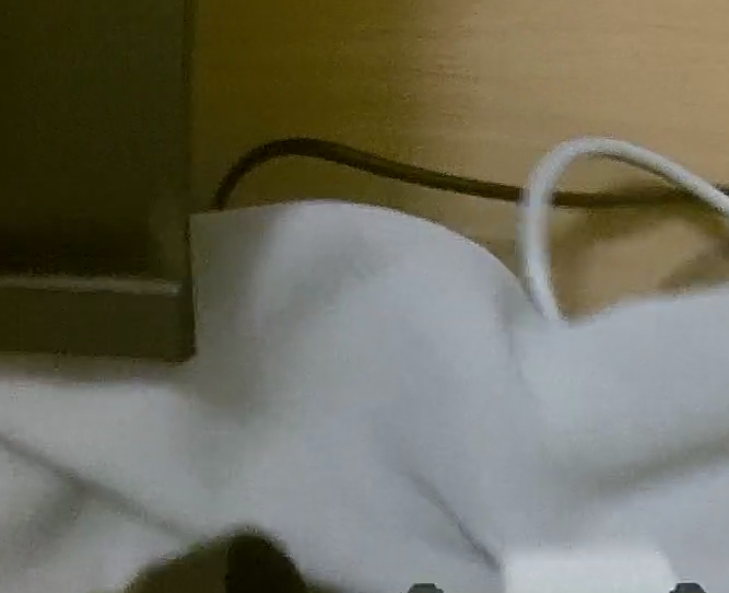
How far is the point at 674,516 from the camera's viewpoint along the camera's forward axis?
0.653 ft

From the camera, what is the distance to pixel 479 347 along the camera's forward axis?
18.3 centimetres

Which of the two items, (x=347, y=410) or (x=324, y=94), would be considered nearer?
(x=347, y=410)

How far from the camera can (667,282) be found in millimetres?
299

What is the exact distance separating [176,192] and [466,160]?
0.16 metres

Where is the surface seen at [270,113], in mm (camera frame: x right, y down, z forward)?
(-35, -65, 288)

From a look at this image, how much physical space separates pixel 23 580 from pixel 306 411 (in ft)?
0.29

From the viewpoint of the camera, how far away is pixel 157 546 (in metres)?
0.18

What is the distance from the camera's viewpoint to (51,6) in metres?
0.14

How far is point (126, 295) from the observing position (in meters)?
0.16

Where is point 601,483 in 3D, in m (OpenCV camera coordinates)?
(0.054, 0.043, 0.181)

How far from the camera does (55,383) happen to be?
0.17m

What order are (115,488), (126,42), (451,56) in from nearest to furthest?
(126,42) → (115,488) → (451,56)

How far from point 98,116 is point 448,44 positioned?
16.0 cm

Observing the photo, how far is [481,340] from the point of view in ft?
0.61

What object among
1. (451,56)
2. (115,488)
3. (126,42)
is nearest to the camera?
(126,42)

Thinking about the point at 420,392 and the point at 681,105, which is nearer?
the point at 420,392

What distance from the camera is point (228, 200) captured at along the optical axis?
29.4cm

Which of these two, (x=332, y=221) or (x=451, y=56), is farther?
(x=451, y=56)

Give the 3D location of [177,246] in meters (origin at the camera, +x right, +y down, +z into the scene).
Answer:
(-0.036, -0.010, 0.156)

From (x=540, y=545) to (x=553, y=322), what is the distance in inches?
2.28

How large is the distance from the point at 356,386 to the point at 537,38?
0.16 m

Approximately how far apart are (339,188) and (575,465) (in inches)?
5.86
